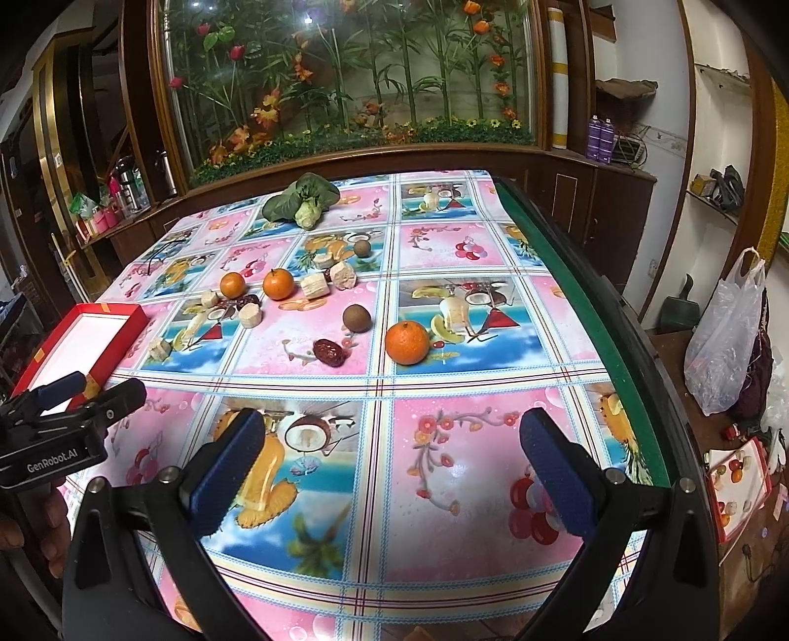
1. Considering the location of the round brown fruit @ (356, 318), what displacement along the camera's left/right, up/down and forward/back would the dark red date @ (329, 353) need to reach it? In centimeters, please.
right 1.9, up 2.7, forward 2.3
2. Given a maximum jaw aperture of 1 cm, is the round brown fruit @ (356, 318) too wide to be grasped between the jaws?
Yes
